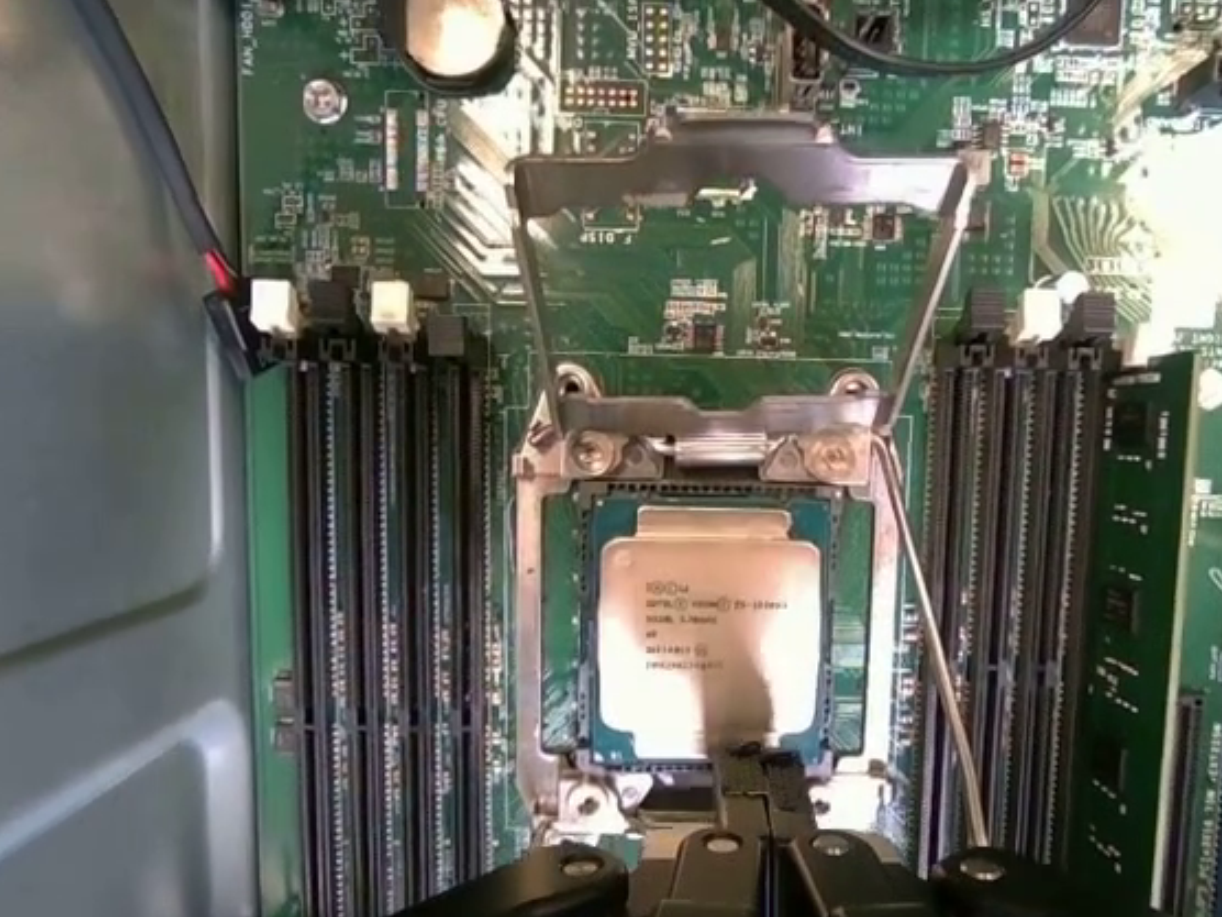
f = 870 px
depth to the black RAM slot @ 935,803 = 179 millimetres.
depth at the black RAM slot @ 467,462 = 167 millimetres.
